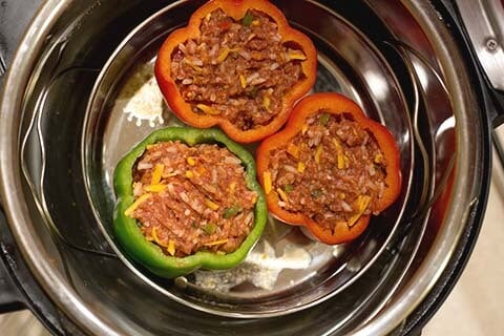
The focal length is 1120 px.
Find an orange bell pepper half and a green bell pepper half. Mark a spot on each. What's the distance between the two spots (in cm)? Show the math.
Orange bell pepper half: at (287, 143), depth: about 61.7 cm
Green bell pepper half: at (153, 250), depth: about 59.4 cm
Difference in the image plane: about 9.2 cm
Depth difference = 61.7 - 59.4 = 2.3 cm
Distance = sqrt(difference in the image plane^2 + depth difference^2) = sqrt(9.2^2 + 2.3^2) = 9.5 cm
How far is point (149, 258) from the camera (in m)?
0.596
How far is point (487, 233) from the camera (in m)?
0.675
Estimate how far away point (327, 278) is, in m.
0.656
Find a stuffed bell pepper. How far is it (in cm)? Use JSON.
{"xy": [188, 202], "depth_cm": 59.9}
